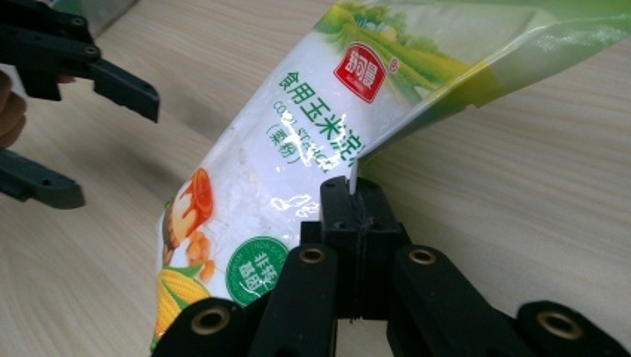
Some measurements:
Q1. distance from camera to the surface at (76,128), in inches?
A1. 12.2 inches.

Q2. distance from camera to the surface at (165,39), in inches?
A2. 13.7 inches.

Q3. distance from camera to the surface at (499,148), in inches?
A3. 7.7 inches.

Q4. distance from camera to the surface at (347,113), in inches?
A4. 4.5 inches.

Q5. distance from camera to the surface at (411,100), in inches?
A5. 3.6 inches.

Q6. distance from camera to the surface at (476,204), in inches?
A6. 7.2 inches.

